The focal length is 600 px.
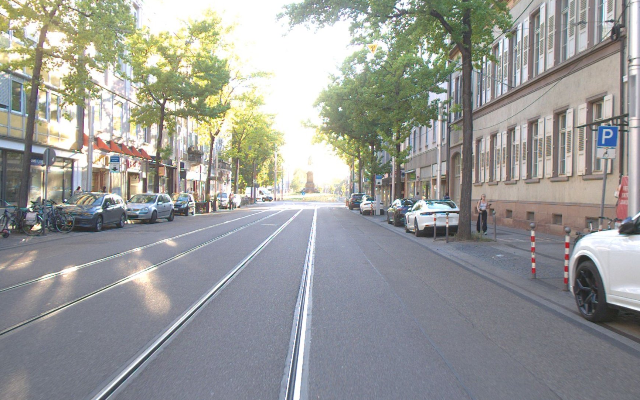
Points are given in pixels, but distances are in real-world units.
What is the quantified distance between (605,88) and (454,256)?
27.0 feet

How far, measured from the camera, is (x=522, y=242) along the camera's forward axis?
62.6 feet

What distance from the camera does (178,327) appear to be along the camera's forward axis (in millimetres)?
6878

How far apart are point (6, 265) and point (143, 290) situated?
4846 mm

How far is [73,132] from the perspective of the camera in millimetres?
33806

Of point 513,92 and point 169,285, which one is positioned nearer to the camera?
point 169,285

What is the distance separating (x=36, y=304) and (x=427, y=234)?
17.5m

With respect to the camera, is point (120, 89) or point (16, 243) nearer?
point (16, 243)

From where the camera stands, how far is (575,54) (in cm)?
2123

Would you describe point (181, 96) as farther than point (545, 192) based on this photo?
Yes

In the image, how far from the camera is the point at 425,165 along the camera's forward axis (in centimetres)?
5116

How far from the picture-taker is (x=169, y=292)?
29.7 ft

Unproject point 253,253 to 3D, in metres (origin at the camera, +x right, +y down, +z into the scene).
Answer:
(-1.69, 1.30, 15.26)

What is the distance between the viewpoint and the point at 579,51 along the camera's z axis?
68.8ft

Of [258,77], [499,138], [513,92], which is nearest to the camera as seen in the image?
[513,92]

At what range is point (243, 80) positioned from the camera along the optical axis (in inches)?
2148

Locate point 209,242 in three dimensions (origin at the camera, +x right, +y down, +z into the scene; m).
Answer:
(-3.35, 1.22, 18.28)

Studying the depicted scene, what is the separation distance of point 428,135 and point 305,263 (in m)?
39.5

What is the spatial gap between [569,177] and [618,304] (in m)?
15.5

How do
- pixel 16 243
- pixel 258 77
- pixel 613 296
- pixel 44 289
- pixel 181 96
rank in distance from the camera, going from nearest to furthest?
pixel 613 296, pixel 44 289, pixel 16 243, pixel 181 96, pixel 258 77

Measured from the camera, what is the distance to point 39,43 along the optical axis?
66.1 ft

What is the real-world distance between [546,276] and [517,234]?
37.7 ft

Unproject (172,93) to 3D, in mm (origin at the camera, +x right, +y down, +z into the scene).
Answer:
(-8340, -5759, 34003)
